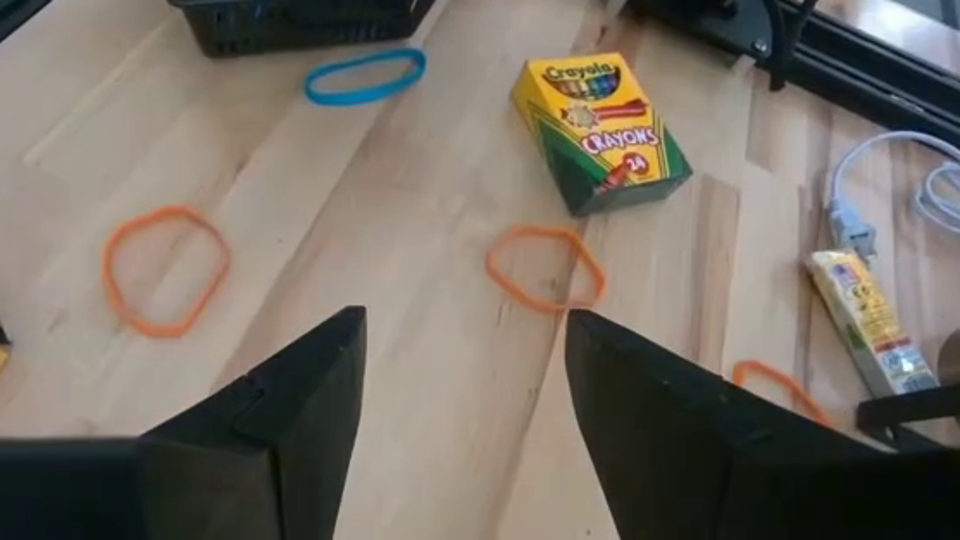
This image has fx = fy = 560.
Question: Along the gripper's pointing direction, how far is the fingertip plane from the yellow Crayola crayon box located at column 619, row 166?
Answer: about 21.3 centimeters

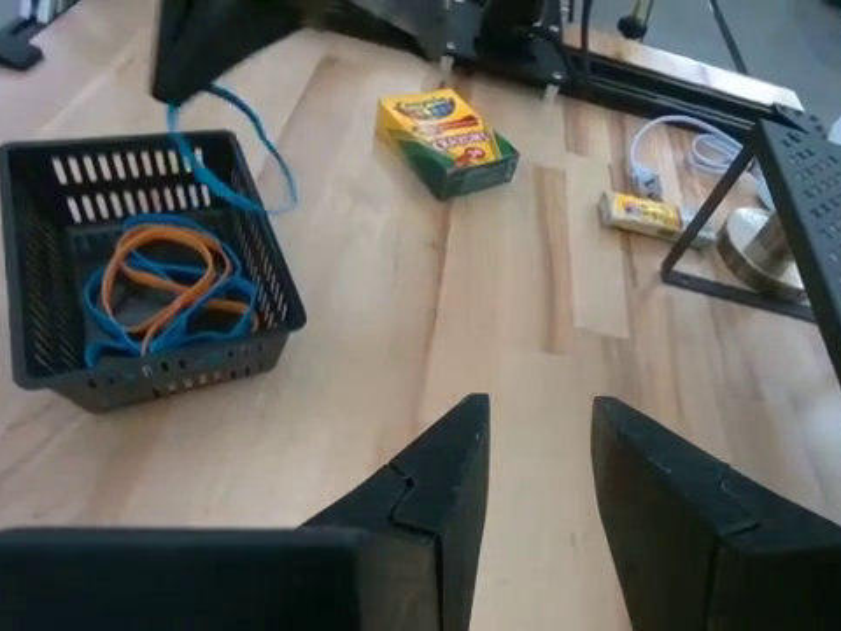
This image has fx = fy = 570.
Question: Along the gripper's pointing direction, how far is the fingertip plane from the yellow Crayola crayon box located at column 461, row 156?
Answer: about 34.6 centimeters

